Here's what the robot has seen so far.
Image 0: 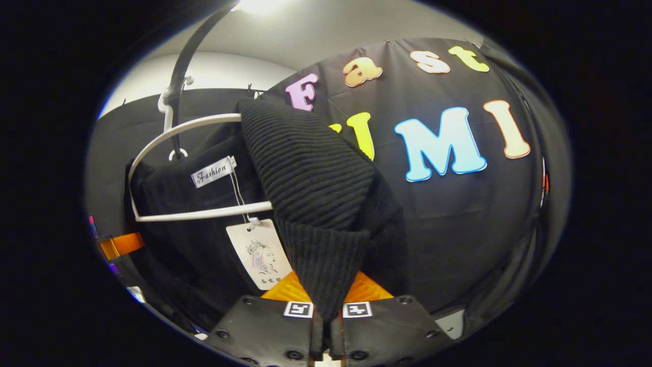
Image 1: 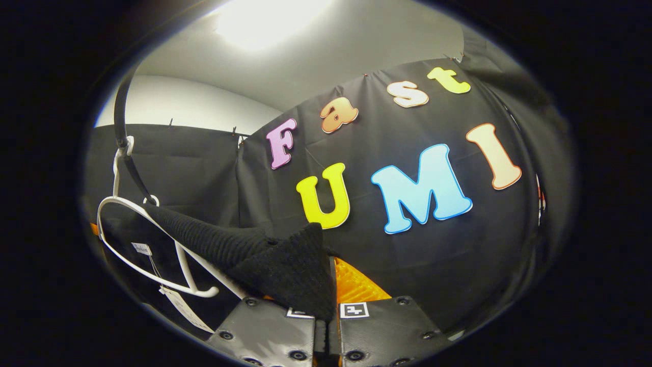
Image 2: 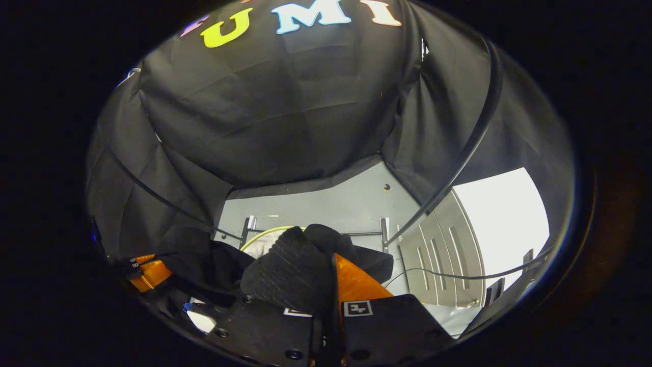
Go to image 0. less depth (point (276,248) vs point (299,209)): point (299,209)
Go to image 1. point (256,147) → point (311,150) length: 573 millimeters
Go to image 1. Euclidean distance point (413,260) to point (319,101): 1099 millimeters
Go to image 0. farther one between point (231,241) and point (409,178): point (409,178)
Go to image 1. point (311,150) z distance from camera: 872 millimeters
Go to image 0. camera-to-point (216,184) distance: 120 millimeters
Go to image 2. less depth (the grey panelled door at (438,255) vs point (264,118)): the grey panelled door at (438,255)
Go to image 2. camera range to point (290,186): 1099 millimeters
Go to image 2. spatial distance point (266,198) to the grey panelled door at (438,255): 1024 millimeters
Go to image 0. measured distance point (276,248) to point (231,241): 47 millimeters
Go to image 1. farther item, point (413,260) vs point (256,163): point (256,163)
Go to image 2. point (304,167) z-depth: 1034 millimeters
